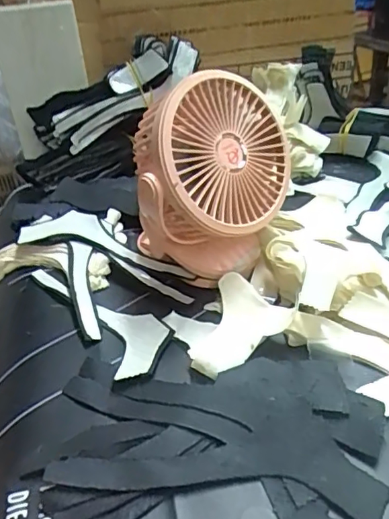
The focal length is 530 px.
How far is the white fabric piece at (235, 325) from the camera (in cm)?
40.0
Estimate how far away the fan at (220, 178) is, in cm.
43.8
